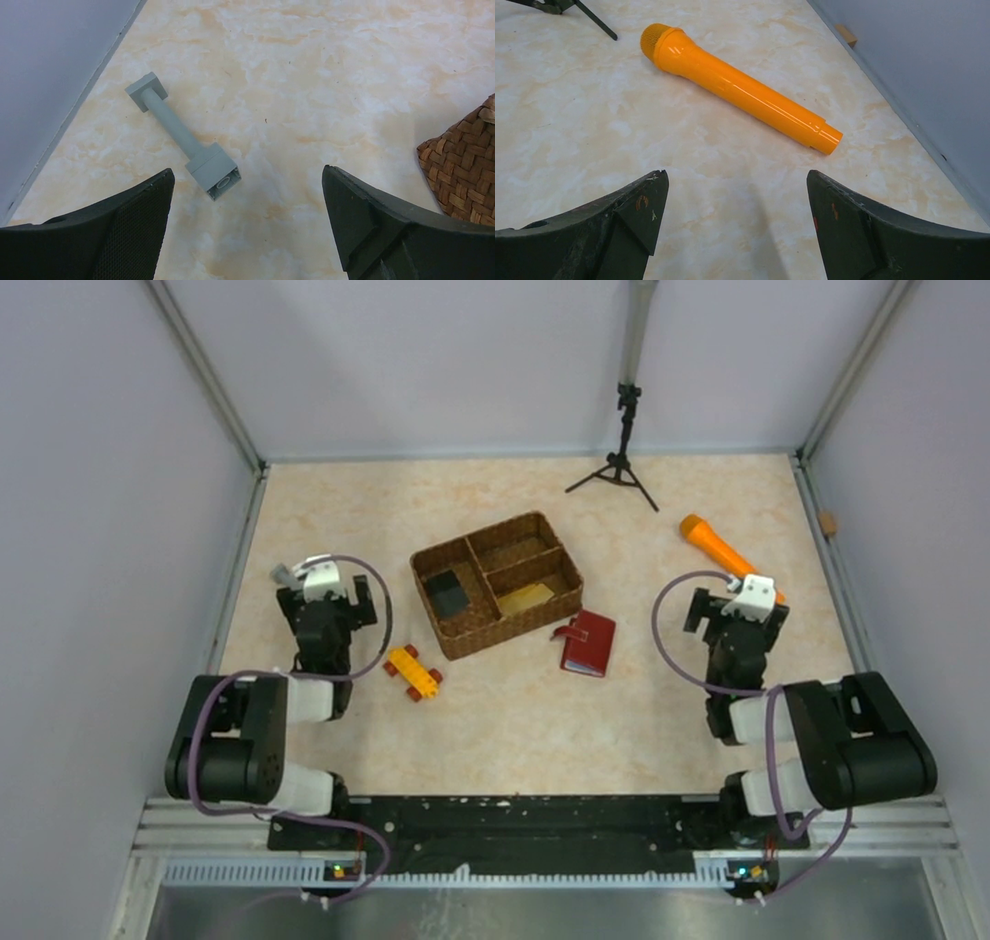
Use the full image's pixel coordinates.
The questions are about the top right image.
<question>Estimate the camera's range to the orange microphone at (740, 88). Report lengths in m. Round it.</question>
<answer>0.25m</answer>
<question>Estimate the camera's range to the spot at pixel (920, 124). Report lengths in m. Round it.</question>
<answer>0.32m</answer>
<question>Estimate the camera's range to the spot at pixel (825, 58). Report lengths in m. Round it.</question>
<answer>0.33m</answer>
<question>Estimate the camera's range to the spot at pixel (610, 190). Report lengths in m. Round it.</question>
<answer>0.22m</answer>
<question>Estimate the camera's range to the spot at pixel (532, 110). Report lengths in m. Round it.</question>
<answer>0.25m</answer>
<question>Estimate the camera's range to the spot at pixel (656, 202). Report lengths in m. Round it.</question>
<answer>0.13m</answer>
